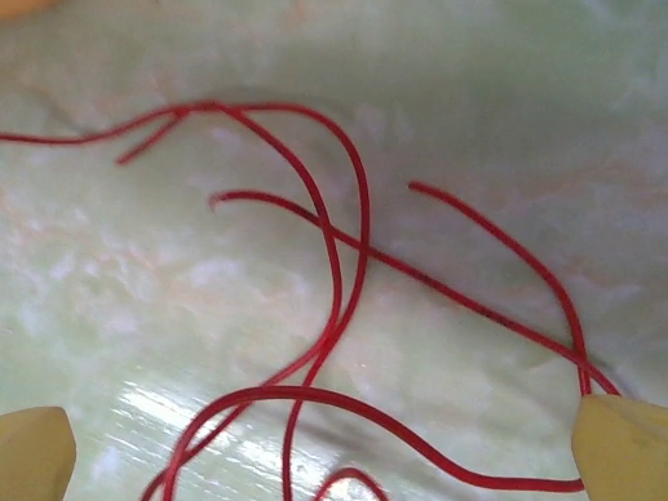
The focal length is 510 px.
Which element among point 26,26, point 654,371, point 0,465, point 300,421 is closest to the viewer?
point 0,465

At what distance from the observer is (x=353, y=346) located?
0.188 m

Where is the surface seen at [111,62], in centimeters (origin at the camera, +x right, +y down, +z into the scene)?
(-9.9, -8.3, 21.5)

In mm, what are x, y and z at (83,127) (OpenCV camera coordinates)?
(-112, -55, 216)

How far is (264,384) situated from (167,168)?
0.317ft

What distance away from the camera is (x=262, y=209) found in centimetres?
19.7

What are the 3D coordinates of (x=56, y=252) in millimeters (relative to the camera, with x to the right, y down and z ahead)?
(-123, 1, 216)

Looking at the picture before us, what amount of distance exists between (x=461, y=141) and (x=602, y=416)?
0.383ft

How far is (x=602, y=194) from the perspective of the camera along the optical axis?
17.3 cm

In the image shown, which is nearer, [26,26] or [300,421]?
[300,421]

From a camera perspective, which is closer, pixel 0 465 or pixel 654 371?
pixel 0 465

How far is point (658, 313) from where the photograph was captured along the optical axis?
16.8 centimetres

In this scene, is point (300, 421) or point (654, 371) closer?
point (654, 371)

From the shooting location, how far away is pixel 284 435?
0.192 metres

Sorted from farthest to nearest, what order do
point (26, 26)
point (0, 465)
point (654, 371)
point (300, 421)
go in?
point (26, 26) → point (300, 421) → point (654, 371) → point (0, 465)

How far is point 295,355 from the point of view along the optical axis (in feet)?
0.630

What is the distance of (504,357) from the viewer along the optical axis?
0.177 meters

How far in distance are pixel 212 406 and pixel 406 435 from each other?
0.246 feet

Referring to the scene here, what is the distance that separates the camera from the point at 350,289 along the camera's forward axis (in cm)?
18.9

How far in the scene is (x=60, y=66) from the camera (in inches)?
8.67

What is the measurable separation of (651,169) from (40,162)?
244 mm

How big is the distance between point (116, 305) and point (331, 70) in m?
0.131

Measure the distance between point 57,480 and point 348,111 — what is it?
0.150 meters
